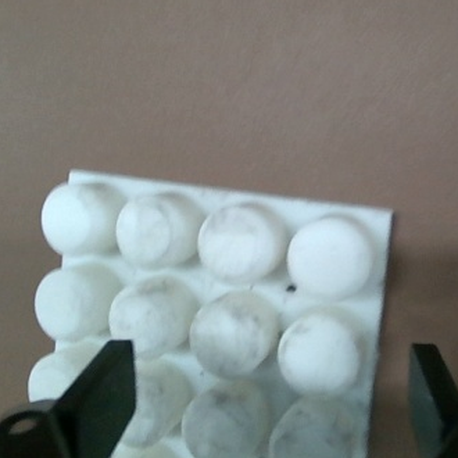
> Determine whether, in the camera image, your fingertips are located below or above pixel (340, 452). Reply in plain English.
In the camera image, the fingertips are above pixel (340, 452).
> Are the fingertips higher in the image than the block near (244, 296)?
No.
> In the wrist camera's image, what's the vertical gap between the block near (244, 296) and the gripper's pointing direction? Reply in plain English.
I'd say 1.2 centimeters up.
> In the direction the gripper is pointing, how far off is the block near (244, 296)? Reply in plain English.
Roughly 2.4 centimeters ahead of the tips.
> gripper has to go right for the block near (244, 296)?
no
